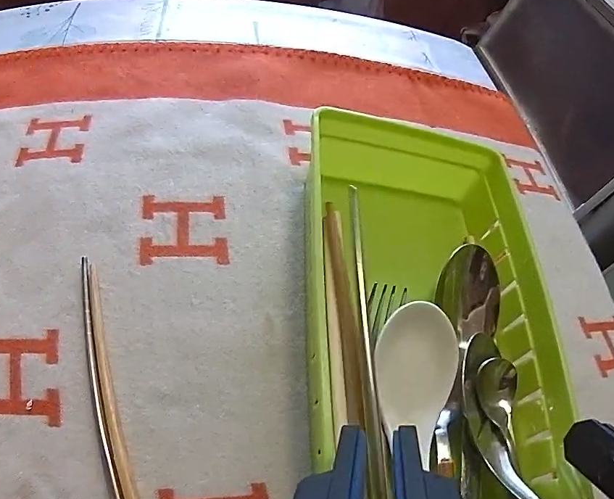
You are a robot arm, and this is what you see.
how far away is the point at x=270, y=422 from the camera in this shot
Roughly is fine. Close to 18 cm.
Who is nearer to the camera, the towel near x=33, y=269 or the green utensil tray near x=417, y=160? The towel is closest.
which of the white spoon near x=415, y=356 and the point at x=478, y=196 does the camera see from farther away Looks like the point at x=478, y=196.
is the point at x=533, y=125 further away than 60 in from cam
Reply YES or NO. NO
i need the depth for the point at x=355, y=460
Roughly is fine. Around 9 cm.
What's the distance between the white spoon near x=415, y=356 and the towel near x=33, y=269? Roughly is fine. That's roughly 19 cm.
